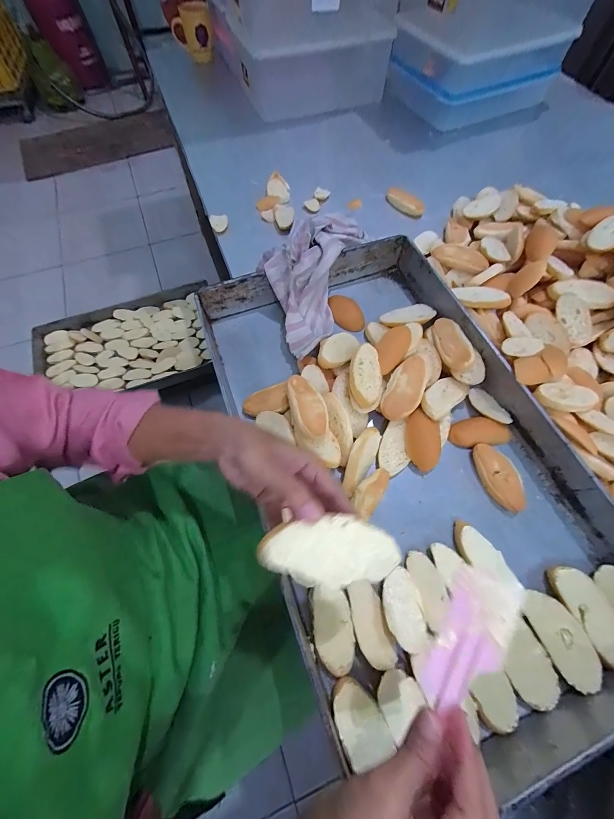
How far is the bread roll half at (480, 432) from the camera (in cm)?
42.8
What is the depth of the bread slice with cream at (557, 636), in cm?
32.6
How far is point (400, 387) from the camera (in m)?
0.41
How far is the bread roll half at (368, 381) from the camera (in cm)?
42.1
